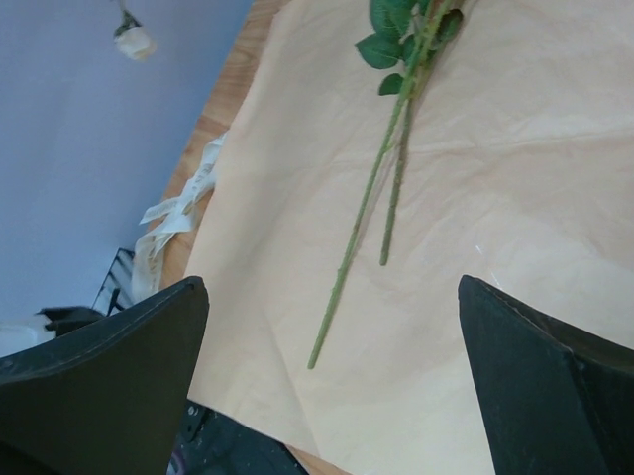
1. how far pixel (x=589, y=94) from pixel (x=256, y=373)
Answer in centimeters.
~37 cm
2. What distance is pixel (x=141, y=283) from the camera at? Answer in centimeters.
~60 cm
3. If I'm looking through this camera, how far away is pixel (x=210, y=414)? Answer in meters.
~0.45 m
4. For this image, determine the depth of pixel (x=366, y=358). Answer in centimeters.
~34 cm
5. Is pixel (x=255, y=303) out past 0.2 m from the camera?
yes
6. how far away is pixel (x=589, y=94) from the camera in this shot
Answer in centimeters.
~28 cm
